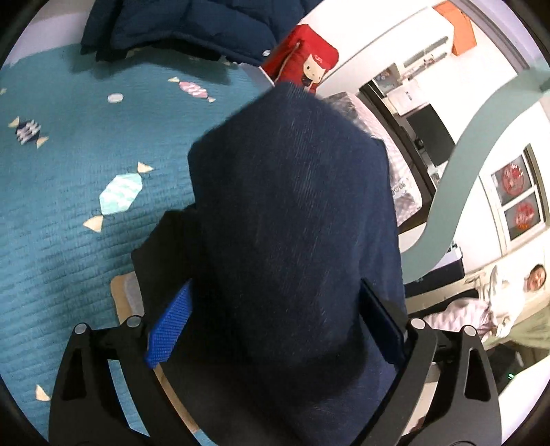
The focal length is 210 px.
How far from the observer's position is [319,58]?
88.6cm

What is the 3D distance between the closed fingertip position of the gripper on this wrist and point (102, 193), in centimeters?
34.7

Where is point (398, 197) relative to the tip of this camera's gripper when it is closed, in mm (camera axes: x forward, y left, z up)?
(477, -407, 109)

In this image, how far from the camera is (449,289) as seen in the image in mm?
1078

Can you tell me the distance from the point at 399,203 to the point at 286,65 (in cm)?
85.7

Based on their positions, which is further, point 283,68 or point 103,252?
point 283,68

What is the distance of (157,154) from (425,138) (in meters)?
1.958

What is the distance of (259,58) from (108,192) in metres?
0.527

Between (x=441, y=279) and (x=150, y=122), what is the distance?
1812mm

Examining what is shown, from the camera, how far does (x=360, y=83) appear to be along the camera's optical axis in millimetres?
1215

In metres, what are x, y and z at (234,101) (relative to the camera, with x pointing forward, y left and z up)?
(0.614, 0.132, 0.395)

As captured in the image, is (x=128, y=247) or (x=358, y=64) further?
(x=358, y=64)

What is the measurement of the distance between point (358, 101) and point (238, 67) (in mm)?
509

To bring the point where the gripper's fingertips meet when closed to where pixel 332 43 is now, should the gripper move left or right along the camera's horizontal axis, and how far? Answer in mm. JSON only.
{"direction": "right", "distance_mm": 364}

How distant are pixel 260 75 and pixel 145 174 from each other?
620mm

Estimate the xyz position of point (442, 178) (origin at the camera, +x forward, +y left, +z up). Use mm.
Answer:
(414, -437, 108)

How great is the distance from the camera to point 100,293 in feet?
0.738

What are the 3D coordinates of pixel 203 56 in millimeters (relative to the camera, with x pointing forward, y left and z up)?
(510, 232, 538)

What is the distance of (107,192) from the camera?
0.938ft

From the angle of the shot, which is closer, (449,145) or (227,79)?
(227,79)

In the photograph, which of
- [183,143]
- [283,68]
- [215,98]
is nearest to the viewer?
[183,143]

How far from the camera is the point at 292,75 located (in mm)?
905

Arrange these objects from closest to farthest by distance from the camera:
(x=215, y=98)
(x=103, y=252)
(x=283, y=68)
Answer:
(x=103, y=252) → (x=215, y=98) → (x=283, y=68)

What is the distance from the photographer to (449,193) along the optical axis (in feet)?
1.331

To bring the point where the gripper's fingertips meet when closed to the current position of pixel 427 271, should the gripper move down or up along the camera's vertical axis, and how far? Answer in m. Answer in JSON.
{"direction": "down", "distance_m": 0.113}

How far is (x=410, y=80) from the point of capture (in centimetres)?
127.2

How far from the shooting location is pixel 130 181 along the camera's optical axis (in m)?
0.324
